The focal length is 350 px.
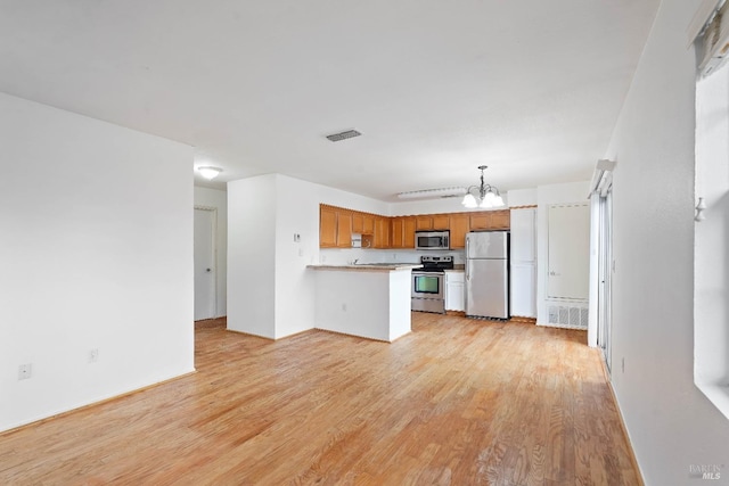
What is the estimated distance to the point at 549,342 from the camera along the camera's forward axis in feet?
15.7

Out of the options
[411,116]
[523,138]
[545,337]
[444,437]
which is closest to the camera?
[444,437]

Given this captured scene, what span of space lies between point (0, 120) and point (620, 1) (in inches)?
154

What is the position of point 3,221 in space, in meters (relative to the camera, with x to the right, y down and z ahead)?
(-2.62, -0.16, 2.51)

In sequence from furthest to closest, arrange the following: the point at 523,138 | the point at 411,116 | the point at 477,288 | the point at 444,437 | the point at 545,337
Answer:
the point at 477,288 > the point at 545,337 > the point at 523,138 > the point at 411,116 > the point at 444,437

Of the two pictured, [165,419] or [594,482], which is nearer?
[594,482]

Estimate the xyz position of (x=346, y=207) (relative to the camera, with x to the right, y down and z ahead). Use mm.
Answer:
(-330, -660, 6457)

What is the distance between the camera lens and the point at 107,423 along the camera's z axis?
261 centimetres

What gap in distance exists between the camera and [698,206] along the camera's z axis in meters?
1.12

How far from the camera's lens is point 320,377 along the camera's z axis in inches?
139

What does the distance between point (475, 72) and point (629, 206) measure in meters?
1.36

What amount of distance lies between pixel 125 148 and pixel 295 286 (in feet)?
9.33

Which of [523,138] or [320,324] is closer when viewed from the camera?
[523,138]

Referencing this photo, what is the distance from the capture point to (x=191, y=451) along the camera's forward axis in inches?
88.5

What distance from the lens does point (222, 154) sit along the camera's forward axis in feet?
13.2

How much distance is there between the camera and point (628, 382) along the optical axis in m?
2.37

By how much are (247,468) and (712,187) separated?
2.55 meters

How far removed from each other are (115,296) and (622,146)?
4.42 m

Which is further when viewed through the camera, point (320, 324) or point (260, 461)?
point (320, 324)

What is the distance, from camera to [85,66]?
2.15 metres

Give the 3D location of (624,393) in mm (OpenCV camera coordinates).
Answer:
(1874, 1082, 2488)

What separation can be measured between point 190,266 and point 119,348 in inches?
39.0

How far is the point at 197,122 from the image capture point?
3.04 metres
